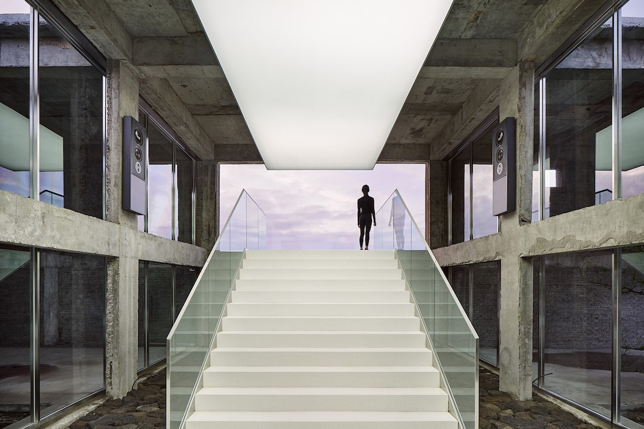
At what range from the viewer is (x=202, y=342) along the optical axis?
5.93m

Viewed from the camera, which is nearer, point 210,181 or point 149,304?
point 149,304

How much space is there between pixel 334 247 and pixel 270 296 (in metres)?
6.73

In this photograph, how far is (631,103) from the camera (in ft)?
18.6

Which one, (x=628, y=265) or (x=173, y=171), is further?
(x=173, y=171)

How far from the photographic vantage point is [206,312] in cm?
616

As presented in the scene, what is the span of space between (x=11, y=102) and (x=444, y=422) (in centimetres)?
527

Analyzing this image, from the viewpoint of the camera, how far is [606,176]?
6.04 meters

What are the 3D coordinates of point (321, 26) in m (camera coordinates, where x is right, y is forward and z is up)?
(0.00, 5.05, 1.76)

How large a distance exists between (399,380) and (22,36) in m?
5.37

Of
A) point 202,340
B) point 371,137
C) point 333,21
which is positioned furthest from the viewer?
point 371,137

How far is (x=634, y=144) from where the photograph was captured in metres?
5.57

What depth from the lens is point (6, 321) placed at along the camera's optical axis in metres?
5.30

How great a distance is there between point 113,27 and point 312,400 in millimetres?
5399

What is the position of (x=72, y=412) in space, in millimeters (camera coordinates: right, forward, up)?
(-2995, 6488, -2386)

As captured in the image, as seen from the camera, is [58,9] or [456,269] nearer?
[58,9]

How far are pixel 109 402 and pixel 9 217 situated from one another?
10.8 ft

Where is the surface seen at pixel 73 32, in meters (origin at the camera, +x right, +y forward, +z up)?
(-3.07, 6.68, 2.26)

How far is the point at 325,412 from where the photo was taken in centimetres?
538

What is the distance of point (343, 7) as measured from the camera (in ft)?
15.4

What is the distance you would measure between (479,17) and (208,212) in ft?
29.6

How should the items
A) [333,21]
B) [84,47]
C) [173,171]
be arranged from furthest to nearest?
1. [173,171]
2. [84,47]
3. [333,21]

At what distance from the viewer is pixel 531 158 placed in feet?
25.8
